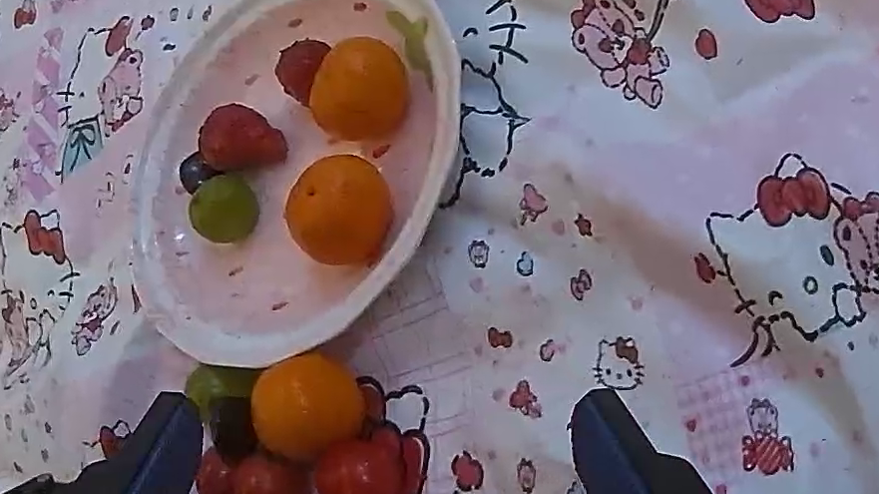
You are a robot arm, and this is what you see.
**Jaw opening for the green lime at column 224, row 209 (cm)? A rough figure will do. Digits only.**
3

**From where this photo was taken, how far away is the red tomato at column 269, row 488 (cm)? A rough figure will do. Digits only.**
22

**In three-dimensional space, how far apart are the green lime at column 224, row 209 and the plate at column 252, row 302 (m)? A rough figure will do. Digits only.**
0.05

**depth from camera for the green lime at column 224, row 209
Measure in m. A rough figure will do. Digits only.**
0.28

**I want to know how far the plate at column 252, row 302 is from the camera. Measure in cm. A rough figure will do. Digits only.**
28

